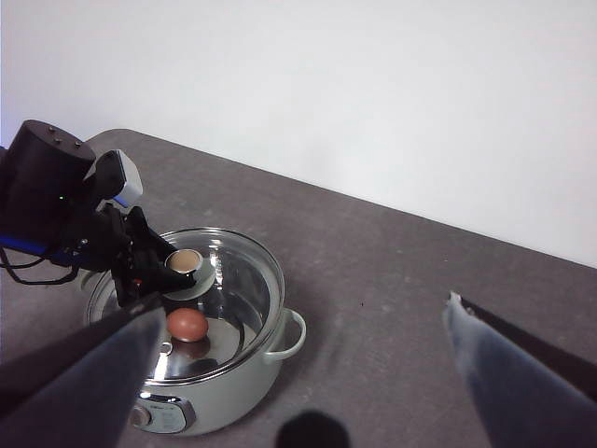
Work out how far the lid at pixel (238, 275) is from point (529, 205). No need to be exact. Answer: about 57 centimetres
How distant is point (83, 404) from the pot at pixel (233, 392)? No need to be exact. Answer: about 42 centimetres
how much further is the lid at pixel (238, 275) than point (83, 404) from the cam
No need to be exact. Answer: about 52 centimetres
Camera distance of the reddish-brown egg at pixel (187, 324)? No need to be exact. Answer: about 54 centimetres
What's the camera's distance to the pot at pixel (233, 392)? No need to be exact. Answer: about 48 centimetres
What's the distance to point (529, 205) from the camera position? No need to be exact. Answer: about 80 centimetres
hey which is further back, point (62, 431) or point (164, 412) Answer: point (164, 412)
